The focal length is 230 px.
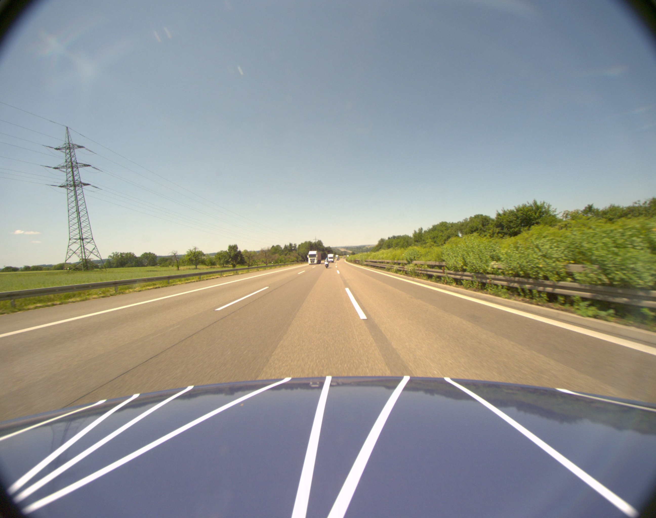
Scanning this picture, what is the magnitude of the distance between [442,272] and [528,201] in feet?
133

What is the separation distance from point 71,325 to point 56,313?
312 centimetres

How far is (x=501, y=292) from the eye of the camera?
7485 millimetres

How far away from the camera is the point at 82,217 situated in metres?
63.0

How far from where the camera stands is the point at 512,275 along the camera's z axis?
735cm

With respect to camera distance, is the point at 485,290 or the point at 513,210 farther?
the point at 513,210

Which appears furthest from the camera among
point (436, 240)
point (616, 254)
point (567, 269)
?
point (436, 240)

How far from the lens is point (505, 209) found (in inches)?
1733

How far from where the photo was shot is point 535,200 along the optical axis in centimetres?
3795

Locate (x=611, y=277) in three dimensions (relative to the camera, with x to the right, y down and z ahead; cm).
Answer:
(547, 30, 446)

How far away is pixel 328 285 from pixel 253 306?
646cm

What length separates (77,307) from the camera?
971cm

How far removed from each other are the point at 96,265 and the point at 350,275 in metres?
79.6

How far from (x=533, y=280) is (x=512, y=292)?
2.63 metres

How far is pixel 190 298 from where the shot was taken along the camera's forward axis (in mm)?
10828

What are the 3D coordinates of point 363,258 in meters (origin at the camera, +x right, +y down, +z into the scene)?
(6.20, -0.47, 41.26)

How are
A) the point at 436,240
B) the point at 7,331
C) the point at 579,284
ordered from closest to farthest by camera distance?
the point at 579,284 < the point at 7,331 < the point at 436,240

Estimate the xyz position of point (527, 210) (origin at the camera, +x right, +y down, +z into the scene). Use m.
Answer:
(31.83, -8.20, 37.01)

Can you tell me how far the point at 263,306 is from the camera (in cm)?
821

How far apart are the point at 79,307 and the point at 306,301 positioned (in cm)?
938

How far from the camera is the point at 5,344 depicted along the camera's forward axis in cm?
513

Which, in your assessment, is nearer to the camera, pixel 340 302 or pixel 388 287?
pixel 340 302

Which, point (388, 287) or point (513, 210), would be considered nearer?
point (388, 287)
